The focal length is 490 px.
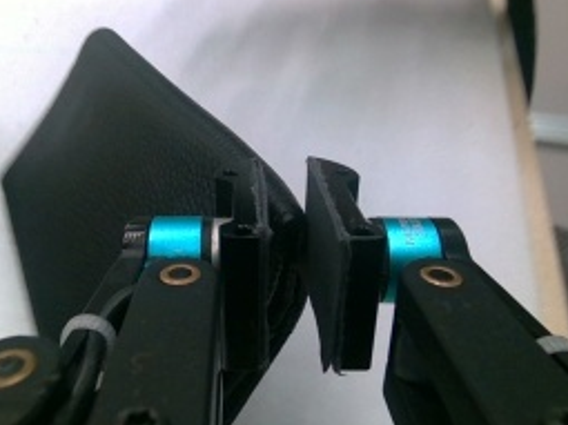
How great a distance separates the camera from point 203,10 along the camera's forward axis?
35.1 cm

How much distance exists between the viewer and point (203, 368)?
5.4cm

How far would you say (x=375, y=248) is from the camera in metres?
0.08

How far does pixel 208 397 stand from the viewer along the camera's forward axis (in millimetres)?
51

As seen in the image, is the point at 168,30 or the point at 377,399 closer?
the point at 377,399

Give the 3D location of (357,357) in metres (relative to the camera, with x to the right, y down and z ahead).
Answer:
(0.012, 0.025, 0.086)

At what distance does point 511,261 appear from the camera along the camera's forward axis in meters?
0.20

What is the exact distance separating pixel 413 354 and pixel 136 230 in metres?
0.05

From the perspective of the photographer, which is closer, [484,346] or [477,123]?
[484,346]

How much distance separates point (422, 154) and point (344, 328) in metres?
0.17

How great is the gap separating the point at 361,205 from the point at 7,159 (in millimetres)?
198

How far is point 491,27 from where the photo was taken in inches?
12.00

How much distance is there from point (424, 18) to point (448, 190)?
0.15 meters

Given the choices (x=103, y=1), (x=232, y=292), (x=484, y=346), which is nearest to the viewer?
(x=484, y=346)

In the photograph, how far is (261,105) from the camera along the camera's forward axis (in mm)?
275

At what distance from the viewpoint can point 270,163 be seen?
24.6 centimetres

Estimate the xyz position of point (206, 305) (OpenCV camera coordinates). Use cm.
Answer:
(-1.1, 1.3, 6.5)
